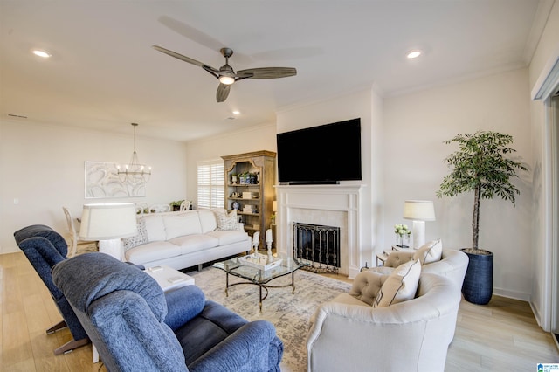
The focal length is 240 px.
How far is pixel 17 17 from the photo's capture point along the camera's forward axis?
2.10 m

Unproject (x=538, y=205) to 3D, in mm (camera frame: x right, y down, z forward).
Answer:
(2751, 209, 2584)

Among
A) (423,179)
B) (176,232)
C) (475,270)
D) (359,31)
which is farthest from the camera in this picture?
(176,232)

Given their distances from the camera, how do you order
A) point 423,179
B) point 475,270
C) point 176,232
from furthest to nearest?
point 176,232 > point 423,179 > point 475,270

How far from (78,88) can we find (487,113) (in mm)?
5685

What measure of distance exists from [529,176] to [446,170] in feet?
2.68

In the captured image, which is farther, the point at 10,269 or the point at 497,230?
the point at 10,269

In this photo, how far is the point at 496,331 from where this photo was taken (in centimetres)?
236

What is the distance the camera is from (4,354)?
81.3 inches

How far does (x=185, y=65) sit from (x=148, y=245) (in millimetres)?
2683

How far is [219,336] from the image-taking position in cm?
156

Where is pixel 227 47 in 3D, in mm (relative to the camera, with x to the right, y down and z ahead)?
(-545, -1451, 2549)

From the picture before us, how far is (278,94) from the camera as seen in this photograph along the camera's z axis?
3873 millimetres

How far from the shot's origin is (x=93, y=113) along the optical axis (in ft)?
15.5

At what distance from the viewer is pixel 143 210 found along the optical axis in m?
6.45

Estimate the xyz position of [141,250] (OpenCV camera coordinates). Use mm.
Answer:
(-2021, 937, 3551)

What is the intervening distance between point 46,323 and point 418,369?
3444 millimetres

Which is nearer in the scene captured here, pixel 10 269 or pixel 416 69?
pixel 416 69

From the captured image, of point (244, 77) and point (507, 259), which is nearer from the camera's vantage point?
point (244, 77)

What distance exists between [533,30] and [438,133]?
1.38m

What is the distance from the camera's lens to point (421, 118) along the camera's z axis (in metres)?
3.61

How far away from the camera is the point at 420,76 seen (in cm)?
324

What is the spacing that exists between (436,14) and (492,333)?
2.98 m
